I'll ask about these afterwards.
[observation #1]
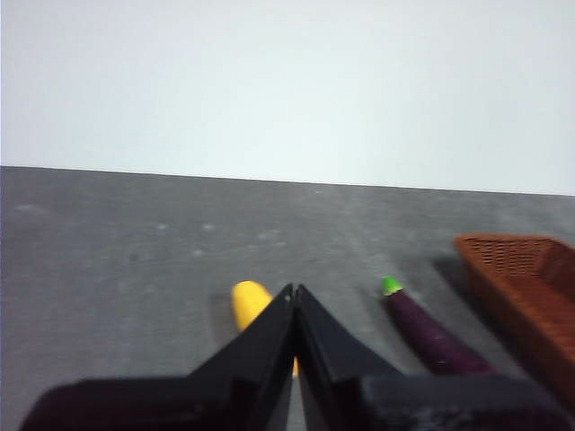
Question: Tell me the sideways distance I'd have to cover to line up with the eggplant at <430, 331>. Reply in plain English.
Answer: Approximately 0.14 metres to the right.

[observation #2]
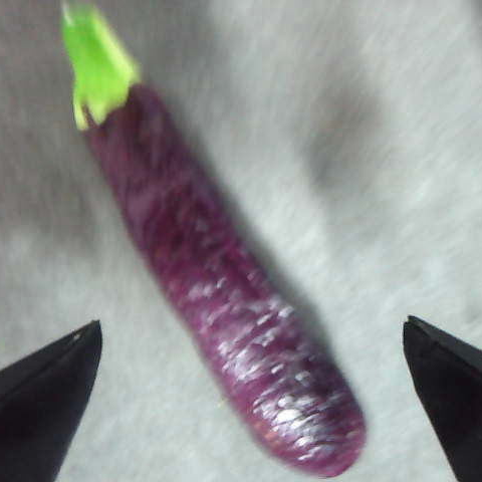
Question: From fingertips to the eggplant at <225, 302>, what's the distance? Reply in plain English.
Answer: The fingertips are 0.02 metres from the eggplant at <225, 302>.

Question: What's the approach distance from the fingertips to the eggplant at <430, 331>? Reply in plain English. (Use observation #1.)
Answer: Approximately 0.24 metres.

